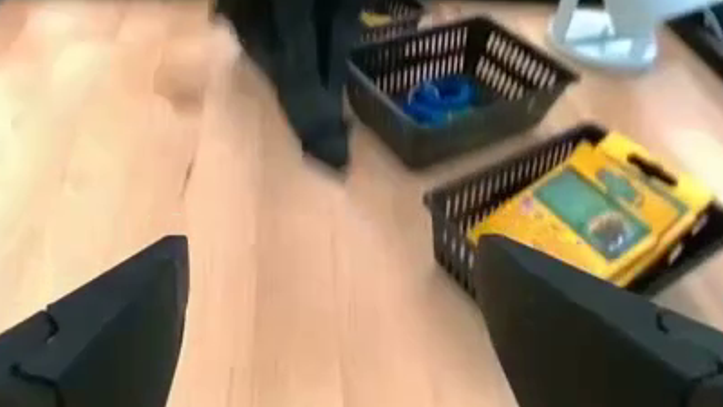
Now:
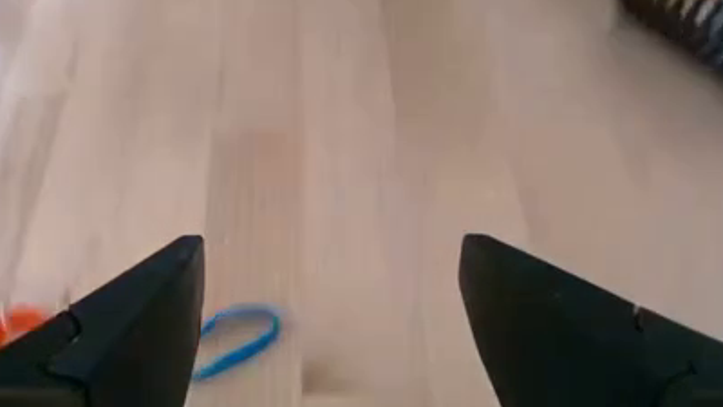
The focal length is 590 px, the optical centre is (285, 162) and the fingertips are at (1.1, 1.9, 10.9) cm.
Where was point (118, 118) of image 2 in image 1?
out of view
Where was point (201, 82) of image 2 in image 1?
[84, 266]
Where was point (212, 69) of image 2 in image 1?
[97, 256]
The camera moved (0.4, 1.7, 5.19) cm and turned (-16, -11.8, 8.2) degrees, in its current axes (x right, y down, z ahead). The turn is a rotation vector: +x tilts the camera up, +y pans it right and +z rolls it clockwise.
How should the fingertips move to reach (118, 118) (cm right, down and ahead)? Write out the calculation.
Same point in image 1: out of view, so can't triangulate
Depth by eye ≈ 32.5 cm
Right of the camera = (x − centre x) × depth / focal length = (118 − 285) × 32.5 / 590 = -9.2 cm
Down from the camera = (y − centre y) × depth / focal length = (118 − 162) × 32.5 / 590 = -2.4 cm
From the fingertips = (right, down, depth) − fingertips = (-9.2, -2.4, 32.5) − (1.1, 1.9, 10.9) = (-10.3, -4.3, 21.6) cm
Between the fingers? no
